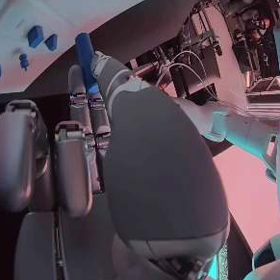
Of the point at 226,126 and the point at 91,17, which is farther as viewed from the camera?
the point at 226,126

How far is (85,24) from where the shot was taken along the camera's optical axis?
0.175m

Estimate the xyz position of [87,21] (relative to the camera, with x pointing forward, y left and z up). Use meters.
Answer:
(0.170, 0.088, 0.161)

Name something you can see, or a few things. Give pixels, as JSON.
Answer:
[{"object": "short blue peg", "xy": [85, 54]}]

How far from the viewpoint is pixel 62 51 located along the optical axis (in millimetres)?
212

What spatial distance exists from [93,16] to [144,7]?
12.8 cm

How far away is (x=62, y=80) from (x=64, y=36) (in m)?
0.239

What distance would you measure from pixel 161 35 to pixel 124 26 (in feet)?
0.842

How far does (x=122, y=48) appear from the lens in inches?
16.03

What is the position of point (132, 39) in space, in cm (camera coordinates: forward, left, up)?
(36.8, 2.0, 26.2)

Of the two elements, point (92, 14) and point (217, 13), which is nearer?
point (92, 14)

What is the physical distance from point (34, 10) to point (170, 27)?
0.468 meters

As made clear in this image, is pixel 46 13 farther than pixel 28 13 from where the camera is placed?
Yes

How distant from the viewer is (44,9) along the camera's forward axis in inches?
3.77

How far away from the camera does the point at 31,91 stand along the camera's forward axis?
0.291 metres

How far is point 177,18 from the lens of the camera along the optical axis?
357 millimetres

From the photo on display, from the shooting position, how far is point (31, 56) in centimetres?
16.1

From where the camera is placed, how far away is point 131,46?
431 mm
